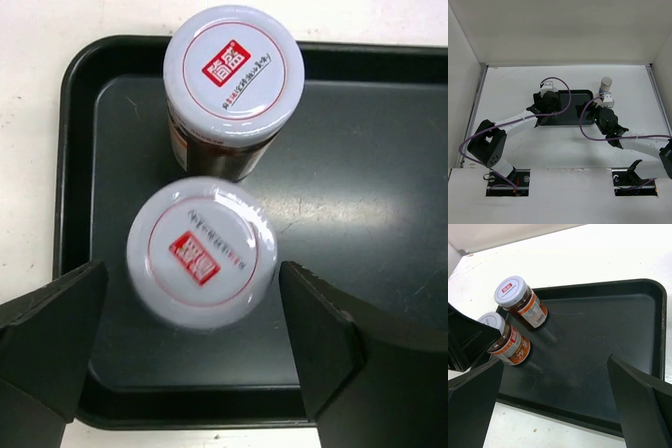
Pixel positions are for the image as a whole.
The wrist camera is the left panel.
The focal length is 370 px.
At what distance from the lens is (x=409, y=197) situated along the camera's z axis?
0.853 ft

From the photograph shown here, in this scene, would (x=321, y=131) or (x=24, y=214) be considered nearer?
(x=24, y=214)

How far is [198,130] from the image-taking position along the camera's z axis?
154 mm

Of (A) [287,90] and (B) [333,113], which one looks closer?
(A) [287,90]

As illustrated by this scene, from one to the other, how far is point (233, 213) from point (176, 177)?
10.7cm

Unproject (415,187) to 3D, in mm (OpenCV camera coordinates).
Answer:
(134, -26, 261)

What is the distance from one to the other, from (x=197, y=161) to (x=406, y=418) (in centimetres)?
15.6

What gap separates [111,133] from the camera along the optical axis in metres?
0.242

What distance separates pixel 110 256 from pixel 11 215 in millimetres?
71

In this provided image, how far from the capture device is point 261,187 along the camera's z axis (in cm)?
25.0

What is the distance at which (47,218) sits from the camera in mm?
233

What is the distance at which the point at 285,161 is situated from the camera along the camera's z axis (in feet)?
0.831

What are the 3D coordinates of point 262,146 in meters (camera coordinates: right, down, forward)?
(0.018, -0.037, 0.173)

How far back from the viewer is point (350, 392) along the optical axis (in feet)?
0.267

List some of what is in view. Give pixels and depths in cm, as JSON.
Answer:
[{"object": "tray", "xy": [396, 187], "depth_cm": 26.0}]

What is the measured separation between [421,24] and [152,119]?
20.8cm

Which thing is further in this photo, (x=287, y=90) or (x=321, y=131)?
(x=321, y=131)

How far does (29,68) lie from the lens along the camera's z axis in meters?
0.240
